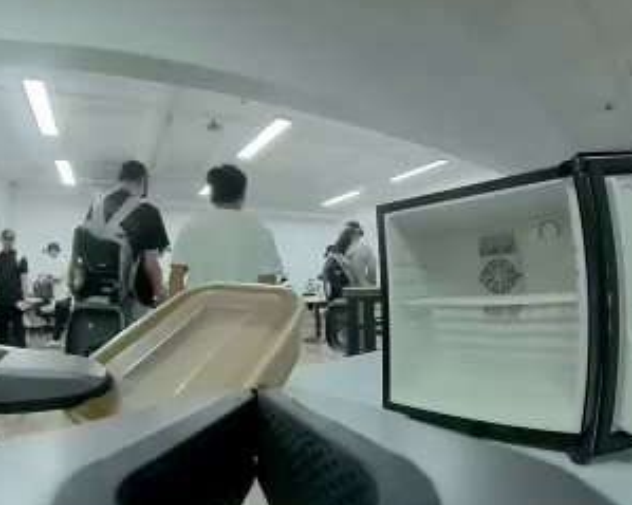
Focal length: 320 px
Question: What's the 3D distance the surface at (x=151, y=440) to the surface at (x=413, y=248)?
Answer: 0.750 metres

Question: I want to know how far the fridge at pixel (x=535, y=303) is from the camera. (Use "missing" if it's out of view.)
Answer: That's 0.533 metres.

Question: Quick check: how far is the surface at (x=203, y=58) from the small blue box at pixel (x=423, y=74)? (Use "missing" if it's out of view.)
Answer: missing

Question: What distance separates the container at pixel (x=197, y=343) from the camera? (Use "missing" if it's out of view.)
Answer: Looks like 0.206 metres.

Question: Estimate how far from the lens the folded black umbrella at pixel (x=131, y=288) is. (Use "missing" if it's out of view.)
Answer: missing

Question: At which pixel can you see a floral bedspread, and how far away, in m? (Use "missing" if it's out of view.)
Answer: missing

